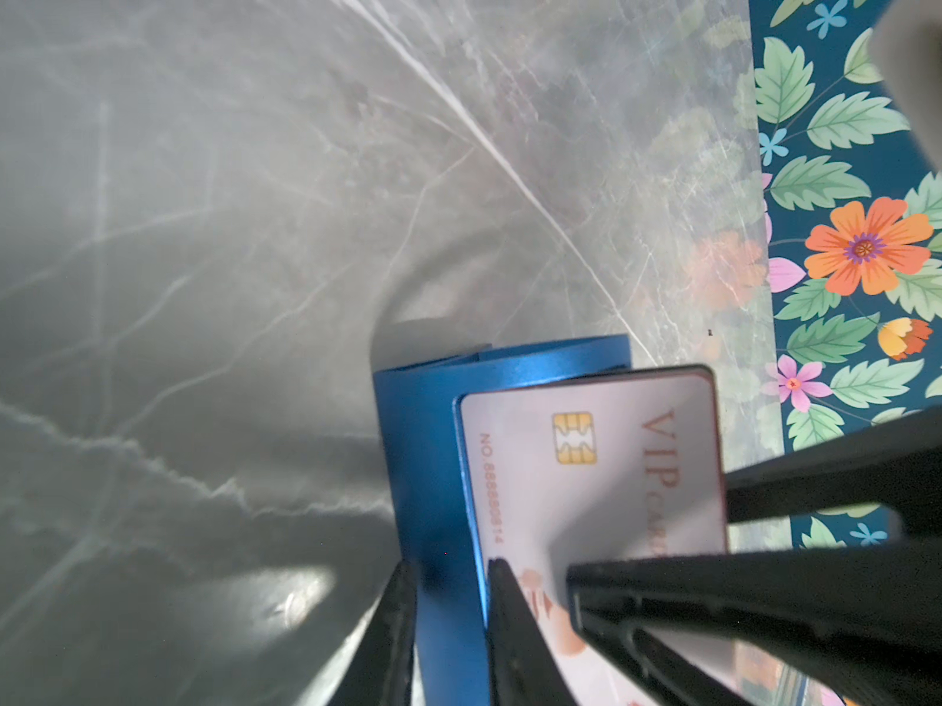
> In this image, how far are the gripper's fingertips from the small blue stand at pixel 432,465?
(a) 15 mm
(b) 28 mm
b
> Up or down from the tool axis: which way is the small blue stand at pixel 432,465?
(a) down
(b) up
b
